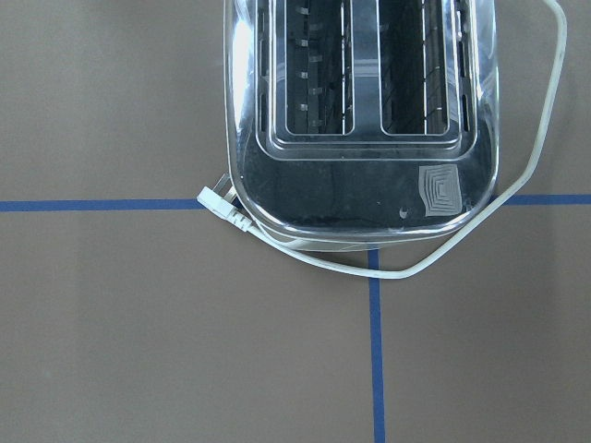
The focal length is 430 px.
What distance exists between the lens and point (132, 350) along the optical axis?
1.319 feet

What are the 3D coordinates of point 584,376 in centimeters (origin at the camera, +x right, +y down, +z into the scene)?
(27.5, 14.6, 40.5)

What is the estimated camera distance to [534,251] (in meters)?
0.417

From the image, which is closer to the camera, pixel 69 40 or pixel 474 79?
pixel 474 79

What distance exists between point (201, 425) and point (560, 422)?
1.104 feet

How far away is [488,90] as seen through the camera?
24.5 centimetres

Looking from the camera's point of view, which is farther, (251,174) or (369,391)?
(369,391)

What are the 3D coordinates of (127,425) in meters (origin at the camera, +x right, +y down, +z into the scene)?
(-0.155, 0.187, 0.395)

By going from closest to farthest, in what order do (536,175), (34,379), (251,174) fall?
(251,174) → (34,379) → (536,175)

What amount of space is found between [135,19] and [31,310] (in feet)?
0.999

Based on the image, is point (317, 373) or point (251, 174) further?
point (317, 373)

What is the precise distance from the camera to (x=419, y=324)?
0.408 metres

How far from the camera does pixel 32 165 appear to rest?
1.374ft

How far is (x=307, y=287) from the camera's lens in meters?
0.410

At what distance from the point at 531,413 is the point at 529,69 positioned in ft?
1.107

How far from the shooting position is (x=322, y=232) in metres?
0.234

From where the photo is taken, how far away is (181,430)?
0.395 metres

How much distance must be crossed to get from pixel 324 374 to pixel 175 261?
0.177 m

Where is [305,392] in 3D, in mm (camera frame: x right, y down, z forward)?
(9, 158, 400)

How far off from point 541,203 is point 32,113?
511 millimetres

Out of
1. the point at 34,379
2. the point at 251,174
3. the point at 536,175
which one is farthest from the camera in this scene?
the point at 536,175

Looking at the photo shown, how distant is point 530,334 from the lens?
1.341ft

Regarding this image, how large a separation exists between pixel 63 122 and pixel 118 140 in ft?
0.192
